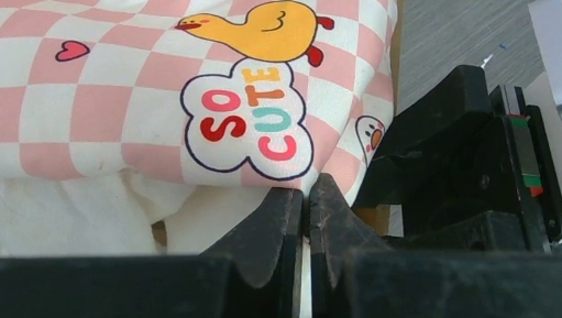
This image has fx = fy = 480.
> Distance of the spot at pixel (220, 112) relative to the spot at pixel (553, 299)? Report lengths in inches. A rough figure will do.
4 inches
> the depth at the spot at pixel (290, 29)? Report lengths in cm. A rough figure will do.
15 centimetres
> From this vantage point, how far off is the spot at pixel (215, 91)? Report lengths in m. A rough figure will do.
0.13 metres
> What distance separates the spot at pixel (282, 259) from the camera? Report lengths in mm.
80 millimetres
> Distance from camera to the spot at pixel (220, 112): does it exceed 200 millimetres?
No
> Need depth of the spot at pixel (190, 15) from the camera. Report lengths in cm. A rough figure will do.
16 centimetres
